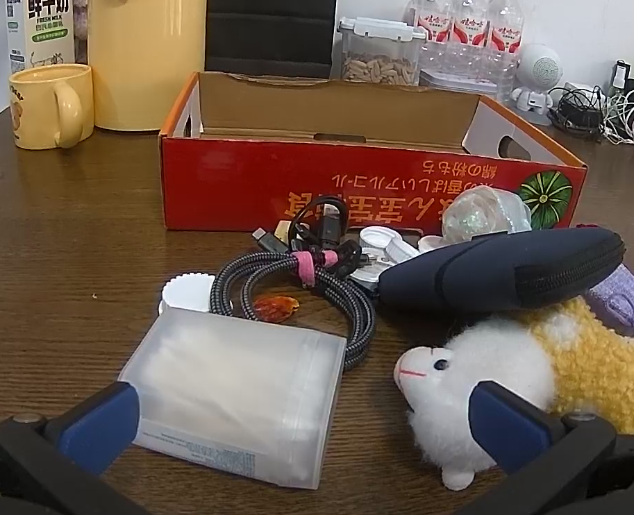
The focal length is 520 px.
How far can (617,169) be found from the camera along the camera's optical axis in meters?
0.644

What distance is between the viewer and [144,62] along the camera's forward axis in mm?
512

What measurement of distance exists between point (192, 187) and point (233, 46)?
38.7 cm

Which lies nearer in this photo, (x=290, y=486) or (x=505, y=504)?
(x=505, y=504)

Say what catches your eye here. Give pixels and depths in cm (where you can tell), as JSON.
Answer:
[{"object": "milk carton", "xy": [42, 3], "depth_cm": 52.4}, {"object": "yellow thermos", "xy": [146, 3], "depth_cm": 48.0}, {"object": "coiled braided cable", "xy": [302, 295]}, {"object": "yellow mug", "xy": [52, 104], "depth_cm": 46.6}, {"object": "frosted plastic box", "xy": [239, 406], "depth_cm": 18.7}, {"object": "empty red cardboard box", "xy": [364, 184], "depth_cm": 36.1}]

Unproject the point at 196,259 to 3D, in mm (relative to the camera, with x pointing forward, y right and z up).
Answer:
(339, -80, -1)

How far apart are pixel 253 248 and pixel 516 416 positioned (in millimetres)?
266

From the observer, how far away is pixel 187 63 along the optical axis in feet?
1.793

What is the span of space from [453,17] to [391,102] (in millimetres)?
292

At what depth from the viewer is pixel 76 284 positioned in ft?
0.990

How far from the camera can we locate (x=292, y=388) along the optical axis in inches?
7.60

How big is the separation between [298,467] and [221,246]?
0.661ft

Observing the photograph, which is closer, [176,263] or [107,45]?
[176,263]

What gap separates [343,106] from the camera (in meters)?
0.559

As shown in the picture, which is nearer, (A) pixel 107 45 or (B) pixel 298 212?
(B) pixel 298 212

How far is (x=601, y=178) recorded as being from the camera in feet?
1.939

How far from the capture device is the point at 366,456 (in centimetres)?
21.7

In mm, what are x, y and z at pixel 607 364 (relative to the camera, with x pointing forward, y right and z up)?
(205, 132, -48)
